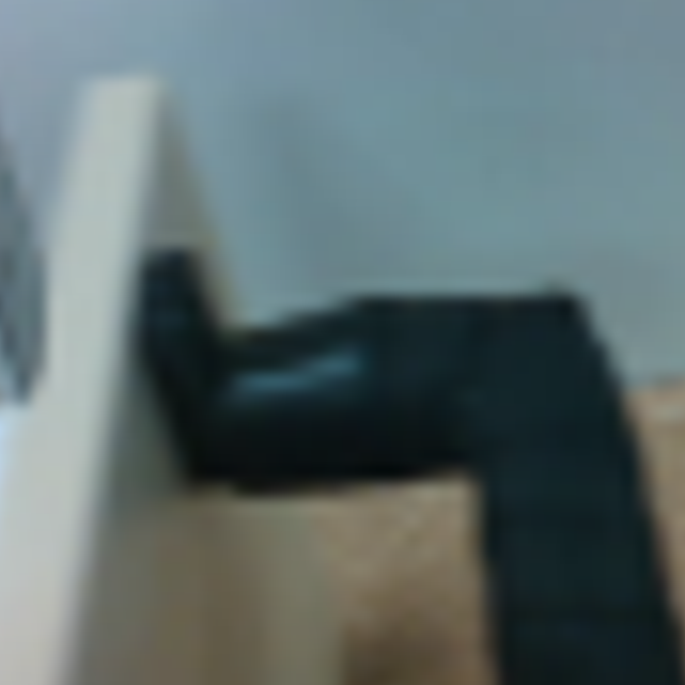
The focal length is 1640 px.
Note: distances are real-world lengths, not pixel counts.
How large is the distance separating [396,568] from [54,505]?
0.228 m

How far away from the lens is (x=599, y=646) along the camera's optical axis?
217 millimetres

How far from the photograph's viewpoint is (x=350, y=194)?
442mm

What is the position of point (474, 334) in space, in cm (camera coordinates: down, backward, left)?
(-0.1, -27.3, -2.2)

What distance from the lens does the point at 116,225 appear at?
0.286 meters

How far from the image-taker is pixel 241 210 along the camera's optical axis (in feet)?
1.464

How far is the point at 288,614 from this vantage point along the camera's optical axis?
0.362 m

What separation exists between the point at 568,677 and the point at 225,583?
0.104 m

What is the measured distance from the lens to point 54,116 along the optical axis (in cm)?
43.1

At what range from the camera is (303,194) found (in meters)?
0.442

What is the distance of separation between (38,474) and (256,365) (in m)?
0.052

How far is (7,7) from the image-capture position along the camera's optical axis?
41.1 cm

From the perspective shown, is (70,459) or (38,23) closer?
(70,459)

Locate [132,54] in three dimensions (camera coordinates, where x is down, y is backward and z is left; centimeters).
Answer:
(-7.3, -41.8, 5.3)

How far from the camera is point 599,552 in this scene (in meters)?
0.230

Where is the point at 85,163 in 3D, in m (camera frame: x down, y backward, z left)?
(-0.033, -0.304, 0.047)

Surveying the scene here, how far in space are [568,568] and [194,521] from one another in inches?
3.25

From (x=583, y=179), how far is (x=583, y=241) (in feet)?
0.069

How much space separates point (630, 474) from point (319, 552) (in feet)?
0.585

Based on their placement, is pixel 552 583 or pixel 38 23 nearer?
pixel 552 583

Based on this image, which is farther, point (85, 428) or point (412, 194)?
point (412, 194)
